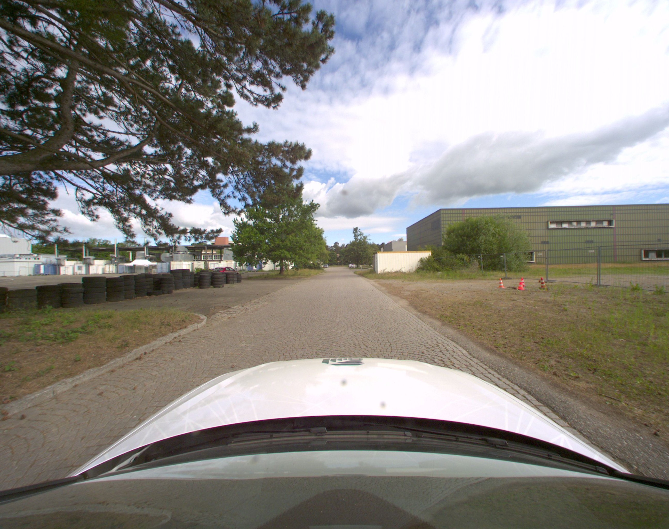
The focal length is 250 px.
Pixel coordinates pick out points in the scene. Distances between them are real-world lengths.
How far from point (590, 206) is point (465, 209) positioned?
68.5ft

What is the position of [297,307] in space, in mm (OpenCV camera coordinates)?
(-1478, 1582, 8962)

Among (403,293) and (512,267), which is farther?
(512,267)

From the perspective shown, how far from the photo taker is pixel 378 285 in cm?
1702

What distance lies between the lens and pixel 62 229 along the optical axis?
300 inches

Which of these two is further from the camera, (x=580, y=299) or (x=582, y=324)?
(x=580, y=299)

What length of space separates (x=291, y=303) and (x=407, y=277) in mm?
15367

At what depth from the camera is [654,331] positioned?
16.7 ft

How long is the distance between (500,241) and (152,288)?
30.7 m

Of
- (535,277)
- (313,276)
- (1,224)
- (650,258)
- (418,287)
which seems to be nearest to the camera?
(1,224)

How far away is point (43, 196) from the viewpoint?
959cm

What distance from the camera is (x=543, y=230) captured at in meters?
42.2

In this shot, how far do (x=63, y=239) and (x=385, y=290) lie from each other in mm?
12602

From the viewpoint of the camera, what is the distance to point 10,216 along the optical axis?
252 inches

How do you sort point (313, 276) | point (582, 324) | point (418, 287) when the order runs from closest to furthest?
point (582, 324) → point (418, 287) → point (313, 276)

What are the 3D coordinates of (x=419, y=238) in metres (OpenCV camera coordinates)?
(17.55, -5.39, 54.92)

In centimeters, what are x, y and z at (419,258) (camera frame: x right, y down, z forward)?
(910, -49, 2841)

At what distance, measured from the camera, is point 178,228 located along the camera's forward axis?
1066 centimetres

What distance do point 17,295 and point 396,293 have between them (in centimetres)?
1421

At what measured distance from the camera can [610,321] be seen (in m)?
5.66

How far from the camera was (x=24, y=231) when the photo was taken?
665cm

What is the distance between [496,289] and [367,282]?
932 cm

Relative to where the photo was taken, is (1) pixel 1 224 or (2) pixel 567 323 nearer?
(2) pixel 567 323
